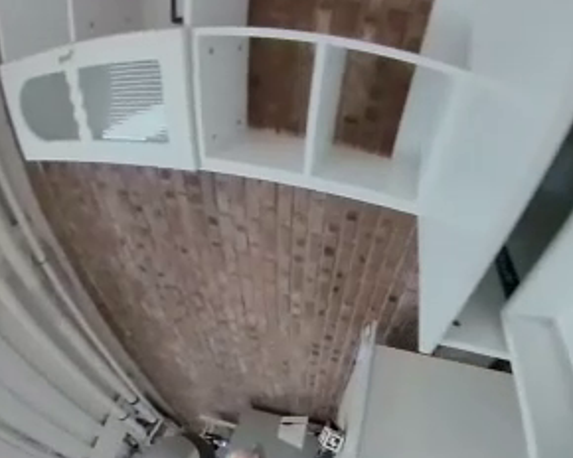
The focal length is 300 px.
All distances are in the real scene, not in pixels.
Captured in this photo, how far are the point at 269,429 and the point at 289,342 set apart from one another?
3.147ft

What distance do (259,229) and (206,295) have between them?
559 millimetres

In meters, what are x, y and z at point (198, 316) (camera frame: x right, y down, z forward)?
(-0.509, 0.471, 1.665)

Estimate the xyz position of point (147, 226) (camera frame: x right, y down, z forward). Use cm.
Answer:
(-61.9, -3.3, 136.9)

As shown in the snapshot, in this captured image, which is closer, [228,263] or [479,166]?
[479,166]

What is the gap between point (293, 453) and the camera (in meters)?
1.71

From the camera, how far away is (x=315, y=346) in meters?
1.50

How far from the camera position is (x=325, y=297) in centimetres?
127.8

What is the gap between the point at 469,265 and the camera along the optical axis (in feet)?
0.81

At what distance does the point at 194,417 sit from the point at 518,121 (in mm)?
3663

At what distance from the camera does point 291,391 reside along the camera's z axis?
1.90 meters

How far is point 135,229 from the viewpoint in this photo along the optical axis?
141.2cm

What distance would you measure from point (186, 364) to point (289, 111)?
1.93 m

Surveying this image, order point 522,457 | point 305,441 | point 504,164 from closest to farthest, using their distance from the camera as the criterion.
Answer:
point 504,164
point 522,457
point 305,441

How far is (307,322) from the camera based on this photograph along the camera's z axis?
4.632ft

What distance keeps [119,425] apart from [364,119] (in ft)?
11.01

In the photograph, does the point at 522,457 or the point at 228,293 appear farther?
the point at 228,293

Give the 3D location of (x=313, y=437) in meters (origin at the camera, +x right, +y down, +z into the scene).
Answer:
(0.115, 1.311, 1.602)

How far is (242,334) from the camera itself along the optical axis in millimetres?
1642

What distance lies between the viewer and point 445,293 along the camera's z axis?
0.29 metres

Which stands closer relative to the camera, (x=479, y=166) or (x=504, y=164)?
(x=504, y=164)

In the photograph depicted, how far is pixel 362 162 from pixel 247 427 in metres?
2.12

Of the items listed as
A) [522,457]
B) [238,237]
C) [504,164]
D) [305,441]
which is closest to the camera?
[504,164]
